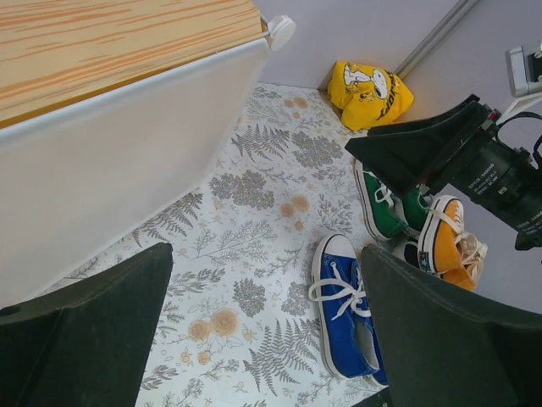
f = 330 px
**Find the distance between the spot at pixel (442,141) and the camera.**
Around 28.1 centimeters.

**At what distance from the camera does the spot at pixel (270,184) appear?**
It's about 66.7 centimeters away.

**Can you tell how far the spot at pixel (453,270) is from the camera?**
Approximately 56.7 centimeters.

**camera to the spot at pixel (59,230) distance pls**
About 31.5 centimeters.

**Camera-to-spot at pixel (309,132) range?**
79.6 centimeters or so.

